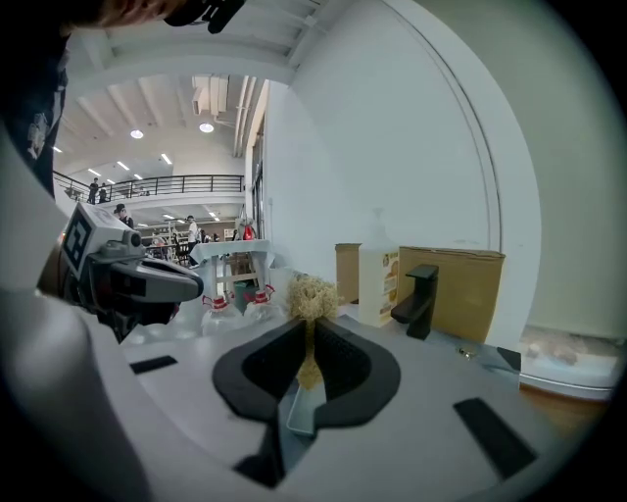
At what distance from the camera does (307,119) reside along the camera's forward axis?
896 mm

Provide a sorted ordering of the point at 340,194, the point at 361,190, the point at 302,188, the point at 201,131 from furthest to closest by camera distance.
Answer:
the point at 201,131
the point at 302,188
the point at 340,194
the point at 361,190

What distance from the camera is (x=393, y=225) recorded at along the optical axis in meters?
0.455

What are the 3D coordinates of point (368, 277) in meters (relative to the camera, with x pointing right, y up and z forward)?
(0.136, -0.081, 0.347)

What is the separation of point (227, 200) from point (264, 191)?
13.981 feet

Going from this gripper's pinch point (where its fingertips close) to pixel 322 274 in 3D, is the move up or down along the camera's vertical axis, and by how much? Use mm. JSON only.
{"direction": "down", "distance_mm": 118}

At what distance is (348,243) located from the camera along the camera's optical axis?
0.634 m

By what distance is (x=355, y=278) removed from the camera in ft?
1.973

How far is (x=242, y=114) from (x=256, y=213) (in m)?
3.169

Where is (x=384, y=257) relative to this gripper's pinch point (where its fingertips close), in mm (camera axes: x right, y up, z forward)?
(171, 24, 215)

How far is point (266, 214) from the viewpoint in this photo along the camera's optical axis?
2.009 meters

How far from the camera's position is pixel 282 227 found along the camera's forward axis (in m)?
1.461

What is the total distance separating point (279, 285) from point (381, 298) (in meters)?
0.960

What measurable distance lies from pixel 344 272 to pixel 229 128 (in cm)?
691.8

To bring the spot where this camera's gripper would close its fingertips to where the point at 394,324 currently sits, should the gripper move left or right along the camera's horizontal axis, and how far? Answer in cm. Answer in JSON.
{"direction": "right", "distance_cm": 22.6}

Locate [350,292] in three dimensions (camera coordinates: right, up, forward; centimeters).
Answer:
(16.3, -21.4, 63.4)

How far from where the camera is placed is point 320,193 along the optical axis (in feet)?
2.693

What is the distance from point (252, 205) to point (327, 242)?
4855 millimetres

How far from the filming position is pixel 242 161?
17.347 feet

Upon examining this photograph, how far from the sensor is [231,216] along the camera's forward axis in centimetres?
600.9

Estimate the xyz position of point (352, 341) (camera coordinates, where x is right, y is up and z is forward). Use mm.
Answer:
(20, -50, 67)

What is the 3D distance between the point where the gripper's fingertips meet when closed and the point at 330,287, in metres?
0.033

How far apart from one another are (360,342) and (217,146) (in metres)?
6.993

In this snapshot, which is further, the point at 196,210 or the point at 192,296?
the point at 196,210

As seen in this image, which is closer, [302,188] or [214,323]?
[214,323]

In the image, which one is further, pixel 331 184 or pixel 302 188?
pixel 302 188

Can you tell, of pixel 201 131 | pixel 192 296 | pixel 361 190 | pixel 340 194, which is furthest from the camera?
pixel 201 131
